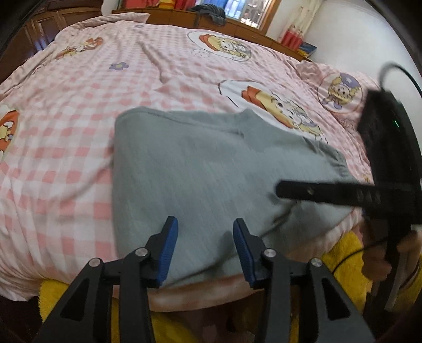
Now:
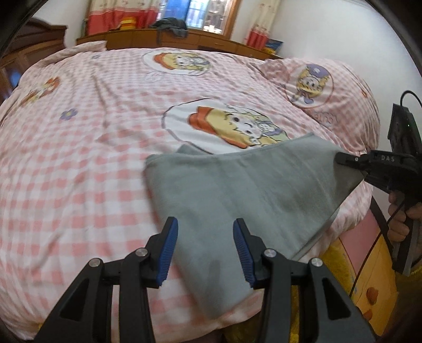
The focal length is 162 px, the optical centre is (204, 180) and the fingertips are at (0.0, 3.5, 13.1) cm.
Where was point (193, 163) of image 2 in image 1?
[256, 126]
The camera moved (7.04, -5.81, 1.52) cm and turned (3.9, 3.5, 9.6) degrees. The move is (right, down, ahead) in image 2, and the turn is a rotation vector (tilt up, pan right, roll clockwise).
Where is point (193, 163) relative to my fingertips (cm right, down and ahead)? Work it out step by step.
Same point in image 1: (256, 126)
Lens distortion: too large to triangulate
Depth ≈ 21.2 cm
Right of the camera = (x − centre x) × depth ÷ focal length = (193 − 204) × 21.2 ÷ 162 = -1.4 cm
Down from the camera = (y − centre y) × depth ÷ focal length = (163 − 180) × 21.2 ÷ 162 = -2.2 cm
From the fingertips = (right, down, depth) − fingertips = (-1.4, -2.2, 21.2) − (0.0, 3.5, 13.1) = (-1.4, -5.7, 8.1) cm
Is that point where the fingertips would close? no
